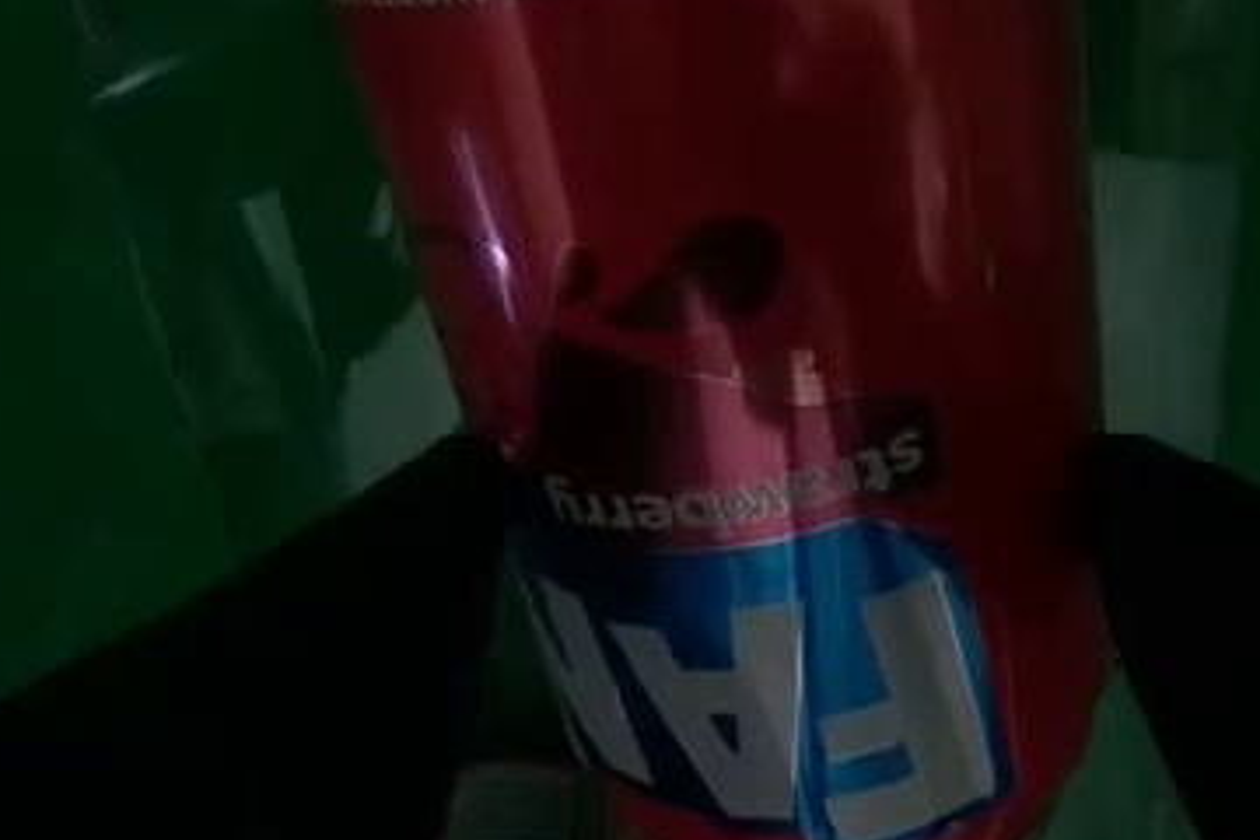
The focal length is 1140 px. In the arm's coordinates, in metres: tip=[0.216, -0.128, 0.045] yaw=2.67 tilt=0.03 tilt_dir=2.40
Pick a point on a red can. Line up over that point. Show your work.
Red can: at (743, 316)
Spot straight below the gripper: (785, 488)
Offset right in the picture ≈ -0.006 m
Offset up in the picture ≈ 0.024 m
Picture right, in the arm's axes = (cos(yaw), sin(yaw)) = (cos(2.67), sin(2.67)) = (-0.891, 0.454)
Picture up, in the arm's axes = (-sin(yaw), cos(yaw)) = (-0.454, -0.891)
Move = offset right × picture right + offset up × picture up = -0.006 × (-0.891, 0.454) + 0.024 × (-0.454, -0.891) = (-0.006, -0.024) m
New position = tip + move = (0.216, -0.128) + (-0.006, -0.024) = (0.210, -0.152) m
Distance to move = √((-0.006)² + (-0.024)²) = 0.025 m
Already lined up (within 0.02 m)? 0.025 ≥ 0.02, so no
